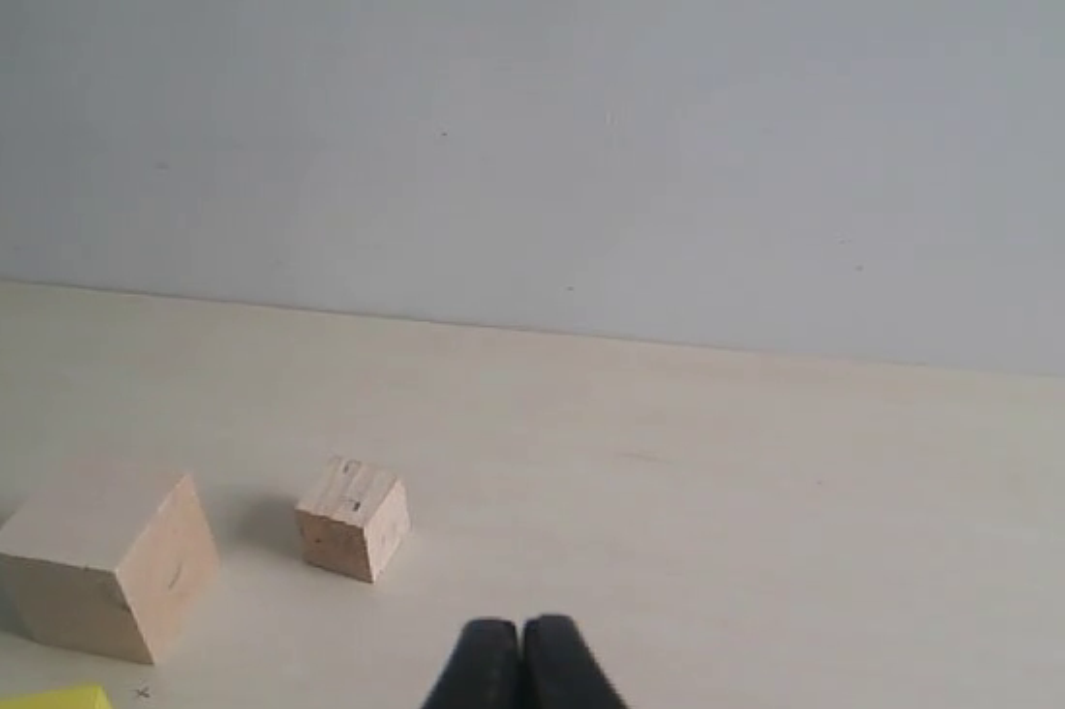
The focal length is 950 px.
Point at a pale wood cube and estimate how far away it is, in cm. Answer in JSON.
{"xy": [109, 553], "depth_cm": 50.1}
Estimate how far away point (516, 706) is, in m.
0.096
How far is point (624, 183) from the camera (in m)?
0.683
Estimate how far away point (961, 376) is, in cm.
71.7
